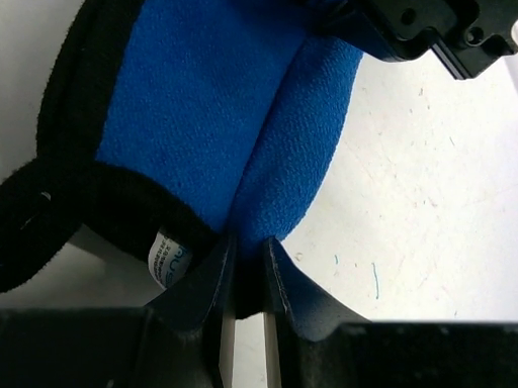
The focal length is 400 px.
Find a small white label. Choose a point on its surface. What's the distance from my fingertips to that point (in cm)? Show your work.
Where the fingertips would meet: pixel (247, 239), depth ≈ 14.9 cm
Small white label: pixel (169, 260), depth ≈ 12.7 cm
Ahead = object depth − fingertip depth = 12.7 − 14.9 = -2.2 cm
Right of the fingertips ≈ -2.5 cm
Down from the fingertips ≈ 0.4 cm
Straight-line distance = √(ahead² + right² + down²) = √((-2.2)² + (-2.5)² + 0.4²) = 3.4 cm
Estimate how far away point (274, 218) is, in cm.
14.2
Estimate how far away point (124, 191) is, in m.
0.118
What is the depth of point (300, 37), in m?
0.163
